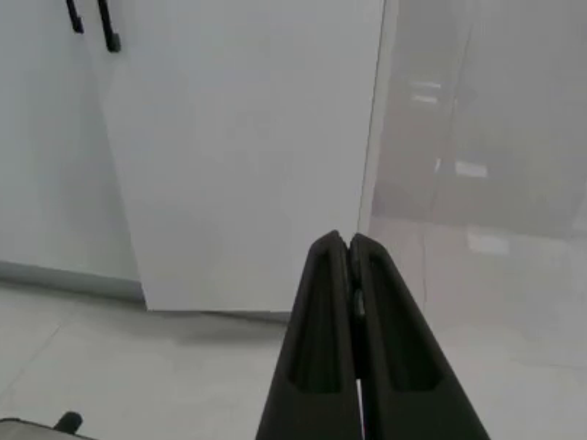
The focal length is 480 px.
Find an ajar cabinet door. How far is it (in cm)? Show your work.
Position in the image: (244, 145)
Endpoints: (113, 153), (363, 156)
Size in the image = sqrt((363 - 113)**2 + (156 - 153)**2) = 250 px
Physical size ~ 42.8 cm
Distance = focal length * physical size / size in the image = 480 * 42.8 / 250 = 82.2 cm
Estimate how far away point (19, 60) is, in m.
0.749
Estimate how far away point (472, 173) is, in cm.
136.4
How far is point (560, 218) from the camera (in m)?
1.395
